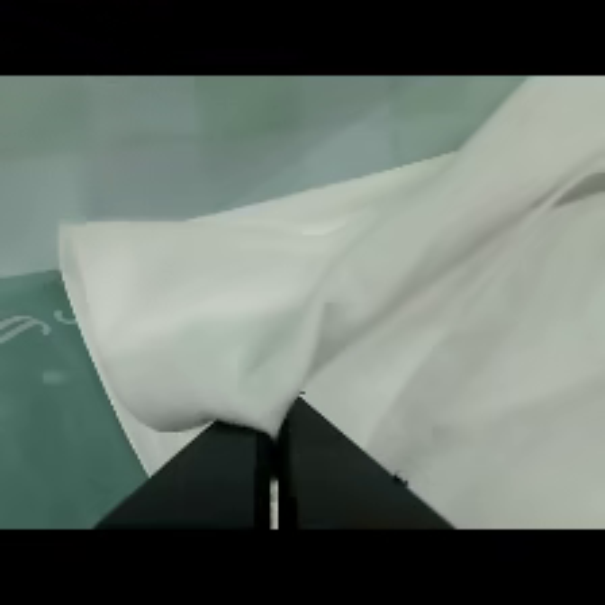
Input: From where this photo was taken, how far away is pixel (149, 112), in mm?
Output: Roughly 232 mm
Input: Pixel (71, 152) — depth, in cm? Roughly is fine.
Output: Roughly 23 cm
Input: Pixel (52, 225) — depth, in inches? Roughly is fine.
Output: Roughly 9 in
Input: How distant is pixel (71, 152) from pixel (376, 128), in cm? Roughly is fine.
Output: Roughly 12 cm
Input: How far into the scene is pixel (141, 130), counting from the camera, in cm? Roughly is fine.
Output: Roughly 23 cm
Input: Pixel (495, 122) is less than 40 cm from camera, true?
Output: Yes
